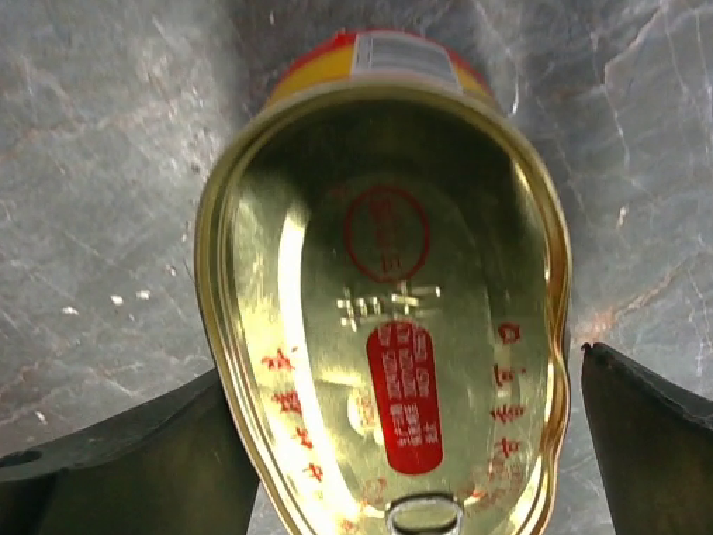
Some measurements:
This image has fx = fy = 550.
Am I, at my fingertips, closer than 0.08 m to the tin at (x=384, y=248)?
yes
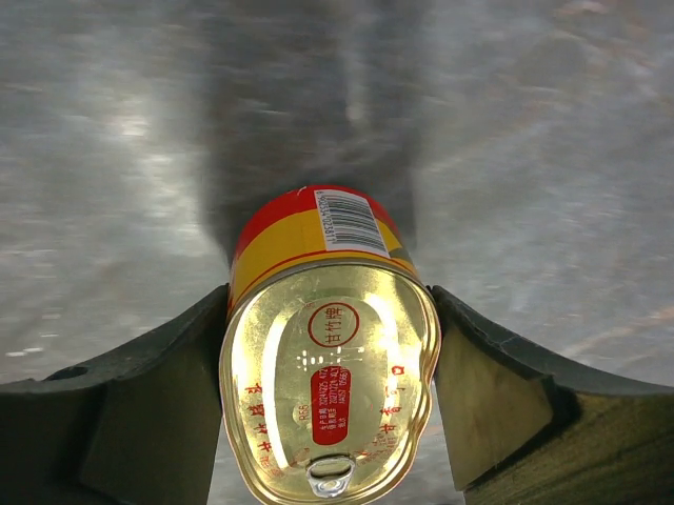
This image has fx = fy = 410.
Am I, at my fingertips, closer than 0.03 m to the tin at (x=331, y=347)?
no
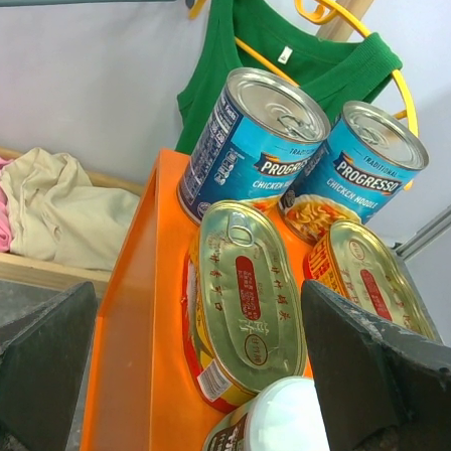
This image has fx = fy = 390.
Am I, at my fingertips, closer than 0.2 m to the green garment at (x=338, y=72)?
no
